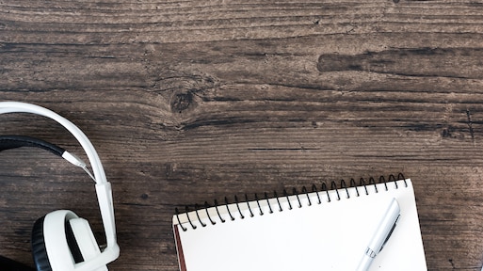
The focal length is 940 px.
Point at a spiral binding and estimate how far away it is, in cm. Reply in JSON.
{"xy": [279, 207], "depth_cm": 80.7}
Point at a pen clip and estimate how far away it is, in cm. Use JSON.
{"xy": [390, 233], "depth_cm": 80.4}
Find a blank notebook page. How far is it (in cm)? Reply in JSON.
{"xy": [302, 231], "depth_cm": 80.7}
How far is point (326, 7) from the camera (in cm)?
80.7
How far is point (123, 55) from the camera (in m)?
0.807
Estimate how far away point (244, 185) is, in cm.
81.6
